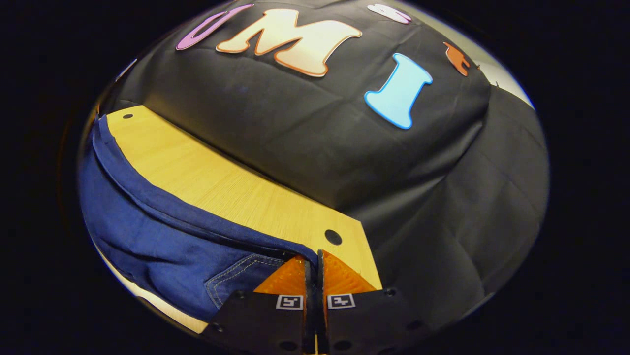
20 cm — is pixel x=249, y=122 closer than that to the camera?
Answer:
No
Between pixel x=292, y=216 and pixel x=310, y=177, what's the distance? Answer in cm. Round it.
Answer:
~14 cm
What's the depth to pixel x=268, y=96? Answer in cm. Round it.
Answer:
~33 cm
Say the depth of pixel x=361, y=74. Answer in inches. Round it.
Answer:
~13 in
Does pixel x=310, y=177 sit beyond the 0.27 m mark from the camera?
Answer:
Yes
